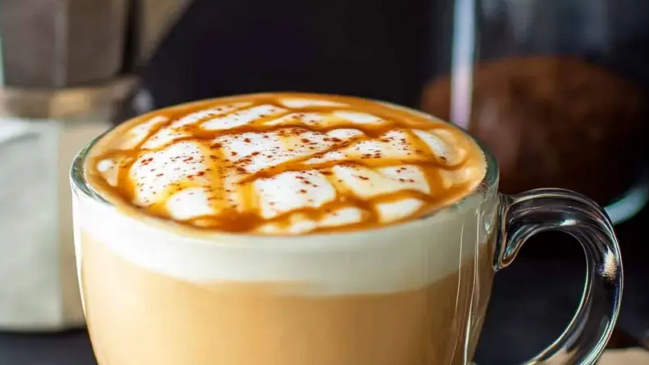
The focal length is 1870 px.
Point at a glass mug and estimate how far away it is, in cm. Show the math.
Position in the image: (321, 339)
Endpoints: (99, 364), (617, 306)
Size in pixels = √((617 − 99)² + (364 − 306)²) = 521 px
Real size ≈ 11.8 cm
Distance = focal length × real size / size in pixels = 1870 × 11.8 / 521 = 42.4 cm
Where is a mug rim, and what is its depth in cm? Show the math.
Position in the image: (257, 238)
Endpoints: (73, 189), (497, 179)
Size in pixels = √((497 − 73)² + (189 − 179)²) = 424 px
Real size ≈ 9.4 cm
Distance = focal length × real size / size in pixels = 1870 × 9.4 / 424 = 41.5 cm
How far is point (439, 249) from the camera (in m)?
0.415
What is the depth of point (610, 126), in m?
0.587
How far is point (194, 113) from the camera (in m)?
0.463
